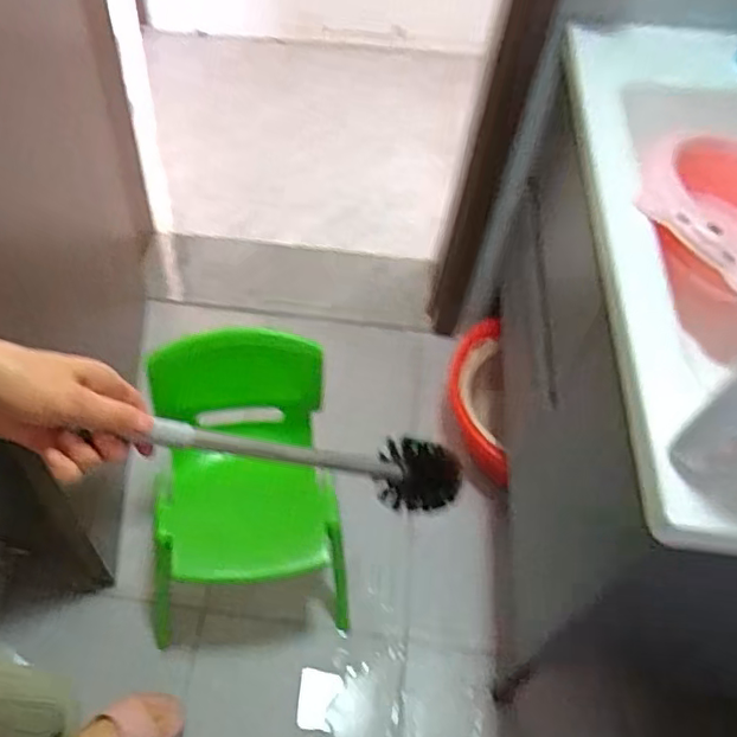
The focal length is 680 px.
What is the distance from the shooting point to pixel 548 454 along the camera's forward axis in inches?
52.04

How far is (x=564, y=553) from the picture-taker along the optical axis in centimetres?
127.9

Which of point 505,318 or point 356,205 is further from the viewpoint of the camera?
point 356,205

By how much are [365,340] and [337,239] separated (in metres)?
0.441

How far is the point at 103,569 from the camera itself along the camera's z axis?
1.241 metres

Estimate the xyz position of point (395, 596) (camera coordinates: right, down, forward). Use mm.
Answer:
(47, 459, 1354)

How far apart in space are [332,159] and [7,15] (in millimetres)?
1287

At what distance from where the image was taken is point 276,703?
1.238 meters

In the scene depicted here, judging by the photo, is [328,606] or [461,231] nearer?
[328,606]

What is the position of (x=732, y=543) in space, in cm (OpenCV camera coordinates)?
(31.2, 15.4, 62.4)

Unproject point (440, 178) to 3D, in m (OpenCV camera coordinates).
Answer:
(0.200, -0.558, 2.077)

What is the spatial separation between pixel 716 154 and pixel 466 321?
2.650 ft

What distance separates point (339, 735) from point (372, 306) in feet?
3.277

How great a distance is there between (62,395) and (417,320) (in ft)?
4.576

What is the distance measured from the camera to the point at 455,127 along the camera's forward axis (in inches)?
83.66

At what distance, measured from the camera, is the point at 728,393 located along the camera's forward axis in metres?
0.594

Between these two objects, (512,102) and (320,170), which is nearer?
(512,102)

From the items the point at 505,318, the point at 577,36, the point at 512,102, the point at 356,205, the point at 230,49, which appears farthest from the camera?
the point at 230,49

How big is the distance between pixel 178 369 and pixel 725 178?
2.691 feet

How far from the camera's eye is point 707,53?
1038 mm

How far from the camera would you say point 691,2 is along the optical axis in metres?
1.278

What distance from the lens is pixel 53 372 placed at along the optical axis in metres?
0.404

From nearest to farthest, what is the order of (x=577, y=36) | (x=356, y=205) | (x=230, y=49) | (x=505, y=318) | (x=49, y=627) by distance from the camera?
(x=577, y=36) < (x=49, y=627) < (x=505, y=318) < (x=356, y=205) < (x=230, y=49)
